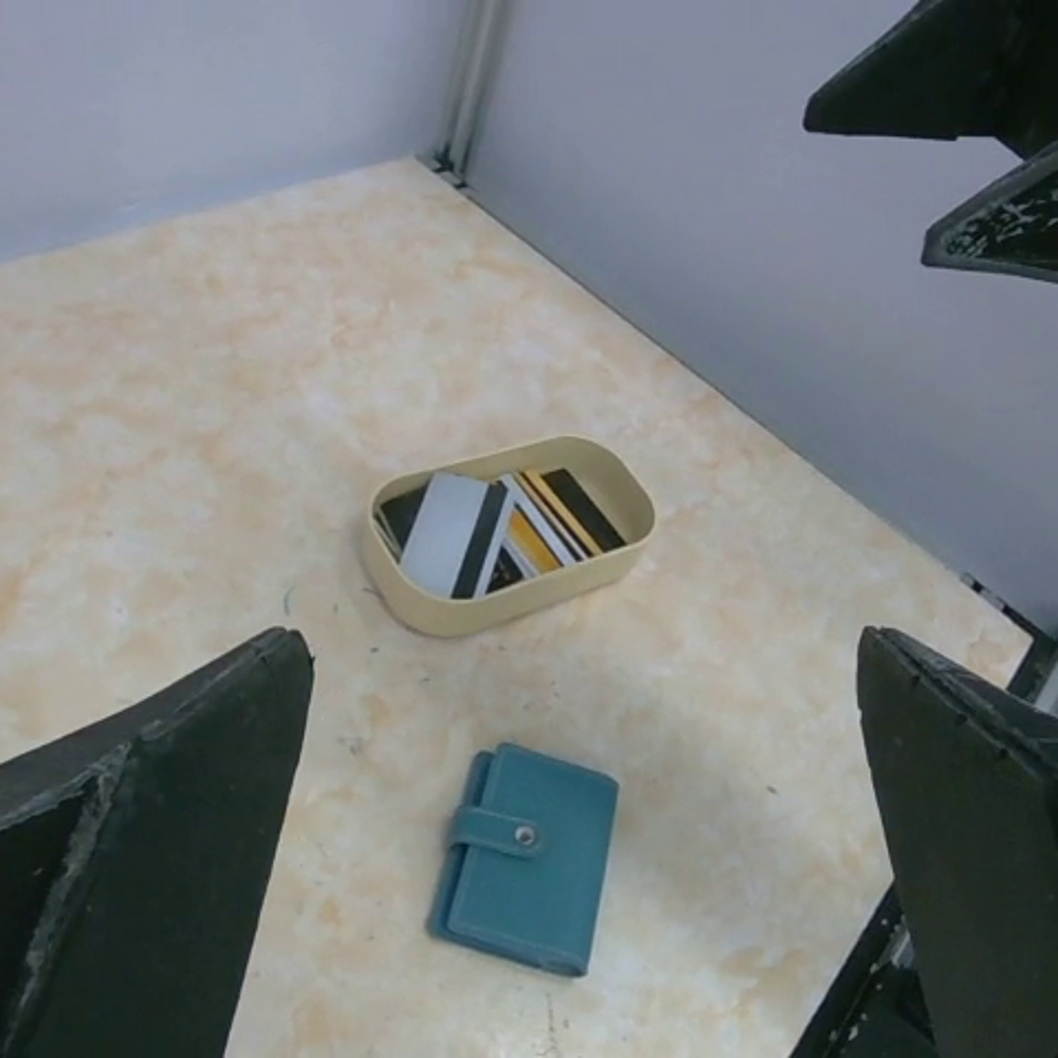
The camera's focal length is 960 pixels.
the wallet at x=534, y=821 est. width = 8 centimetres
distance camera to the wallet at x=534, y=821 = 49 centimetres
